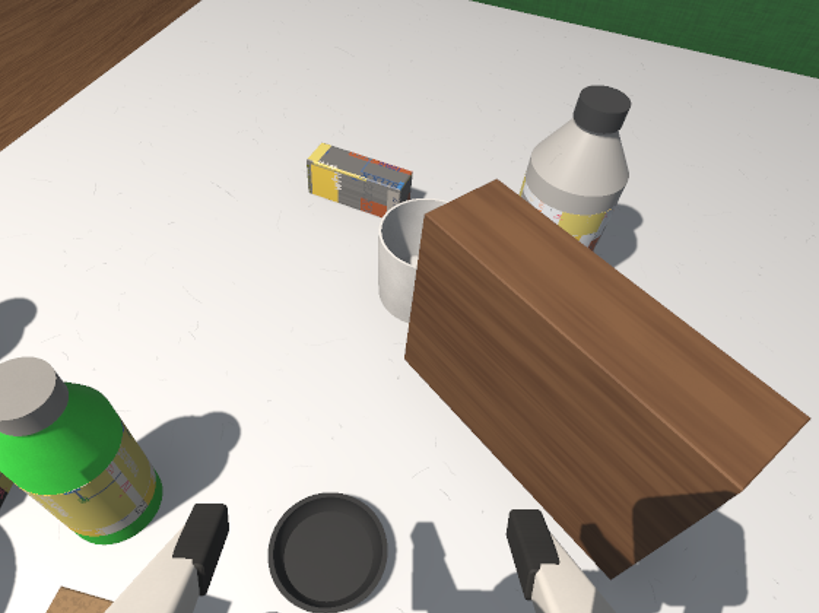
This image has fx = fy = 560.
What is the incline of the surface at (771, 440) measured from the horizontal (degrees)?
0
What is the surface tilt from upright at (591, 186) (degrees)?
33
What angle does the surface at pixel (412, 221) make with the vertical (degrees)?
1
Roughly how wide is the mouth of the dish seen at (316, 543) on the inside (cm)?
5.8
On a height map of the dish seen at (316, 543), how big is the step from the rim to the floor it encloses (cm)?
0.9
